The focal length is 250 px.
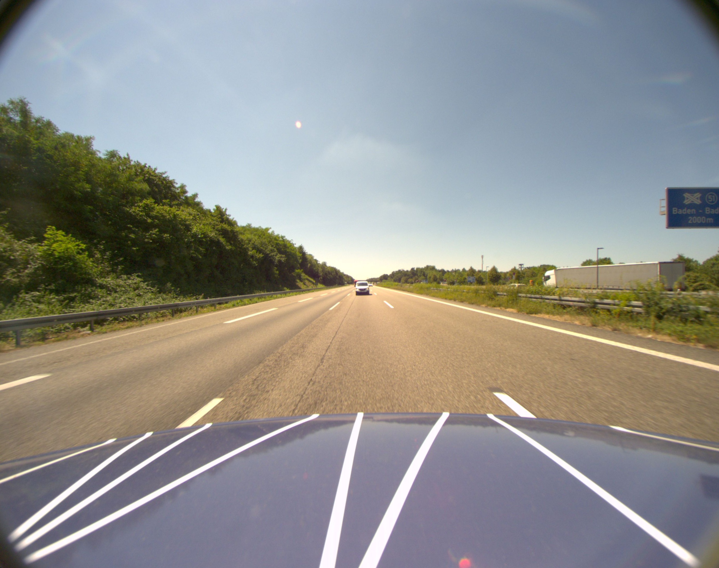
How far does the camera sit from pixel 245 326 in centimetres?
1039

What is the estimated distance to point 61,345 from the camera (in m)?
7.69

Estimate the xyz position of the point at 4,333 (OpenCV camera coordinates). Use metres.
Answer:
(-9.46, 1.25, 6.70)

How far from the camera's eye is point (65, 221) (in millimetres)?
15552

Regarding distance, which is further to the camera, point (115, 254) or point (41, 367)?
point (115, 254)

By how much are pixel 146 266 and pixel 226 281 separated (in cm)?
768

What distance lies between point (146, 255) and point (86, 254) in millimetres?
6316

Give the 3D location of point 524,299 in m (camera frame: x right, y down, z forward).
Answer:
(8.28, 0.66, 12.79)

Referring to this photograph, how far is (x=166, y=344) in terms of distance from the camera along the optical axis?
7514 millimetres

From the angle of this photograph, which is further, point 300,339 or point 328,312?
point 328,312

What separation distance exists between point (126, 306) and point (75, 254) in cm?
314

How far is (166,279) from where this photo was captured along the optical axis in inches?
724

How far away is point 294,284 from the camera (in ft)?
174

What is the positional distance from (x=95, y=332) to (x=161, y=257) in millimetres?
11598

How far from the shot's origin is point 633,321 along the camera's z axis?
7342mm

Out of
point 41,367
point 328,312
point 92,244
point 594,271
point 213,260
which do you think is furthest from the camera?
point 594,271

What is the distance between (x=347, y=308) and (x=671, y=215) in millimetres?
24382

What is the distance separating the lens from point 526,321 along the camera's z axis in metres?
9.55

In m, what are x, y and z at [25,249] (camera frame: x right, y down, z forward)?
(-14.40, -1.62, 10.86)

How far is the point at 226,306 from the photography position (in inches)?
741

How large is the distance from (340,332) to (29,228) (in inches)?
714

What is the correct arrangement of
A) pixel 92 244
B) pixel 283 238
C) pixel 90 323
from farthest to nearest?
1. pixel 283 238
2. pixel 92 244
3. pixel 90 323

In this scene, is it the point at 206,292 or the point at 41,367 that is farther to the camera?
the point at 206,292
